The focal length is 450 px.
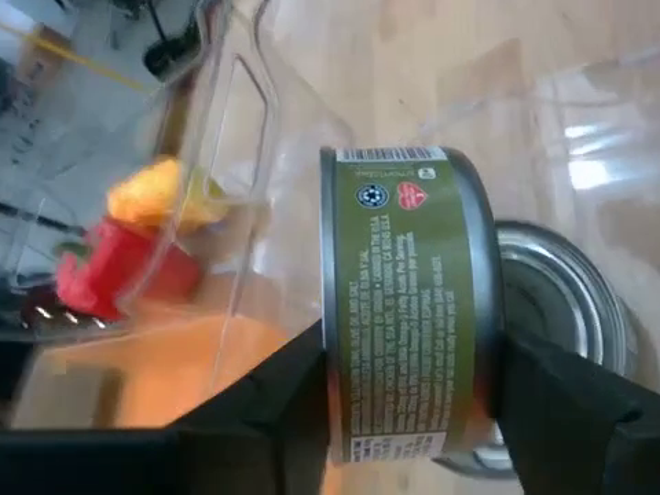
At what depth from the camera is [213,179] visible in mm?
352

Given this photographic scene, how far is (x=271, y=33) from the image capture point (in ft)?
1.182

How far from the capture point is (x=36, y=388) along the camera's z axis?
334mm

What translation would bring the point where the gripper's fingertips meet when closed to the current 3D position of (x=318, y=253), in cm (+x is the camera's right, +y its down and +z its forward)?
(-2.5, -1.7, 13.7)

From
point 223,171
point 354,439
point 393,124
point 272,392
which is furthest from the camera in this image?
point 223,171

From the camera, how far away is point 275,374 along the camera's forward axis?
0.074m

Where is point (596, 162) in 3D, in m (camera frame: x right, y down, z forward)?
(0.100, -0.032, 0.159)

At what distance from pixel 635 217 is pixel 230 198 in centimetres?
25.5

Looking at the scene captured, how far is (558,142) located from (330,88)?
0.157 m

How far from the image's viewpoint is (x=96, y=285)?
295 mm

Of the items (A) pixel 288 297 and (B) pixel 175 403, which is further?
(B) pixel 175 403

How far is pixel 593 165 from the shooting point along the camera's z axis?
0.159 metres

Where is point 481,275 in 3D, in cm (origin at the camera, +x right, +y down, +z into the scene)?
(3.1, 0.6, 8.8)

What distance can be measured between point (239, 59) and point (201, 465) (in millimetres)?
395

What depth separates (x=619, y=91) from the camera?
16.1cm

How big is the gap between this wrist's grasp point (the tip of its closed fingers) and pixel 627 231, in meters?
0.095

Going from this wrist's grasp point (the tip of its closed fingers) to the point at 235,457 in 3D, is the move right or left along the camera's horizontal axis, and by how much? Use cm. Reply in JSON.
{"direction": "left", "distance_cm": 2.9}

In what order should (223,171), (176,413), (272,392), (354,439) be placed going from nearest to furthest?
(272,392), (354,439), (176,413), (223,171)

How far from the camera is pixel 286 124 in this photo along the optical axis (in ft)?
1.006

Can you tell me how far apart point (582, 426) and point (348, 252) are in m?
0.050

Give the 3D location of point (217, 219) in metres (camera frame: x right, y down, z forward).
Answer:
(-0.080, -0.020, 0.329)

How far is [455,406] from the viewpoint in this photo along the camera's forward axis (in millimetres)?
91

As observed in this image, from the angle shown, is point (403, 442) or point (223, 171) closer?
point (403, 442)

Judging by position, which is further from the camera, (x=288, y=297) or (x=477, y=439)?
(x=288, y=297)

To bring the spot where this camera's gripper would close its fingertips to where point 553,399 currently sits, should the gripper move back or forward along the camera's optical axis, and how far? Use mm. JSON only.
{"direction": "back", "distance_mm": 41}
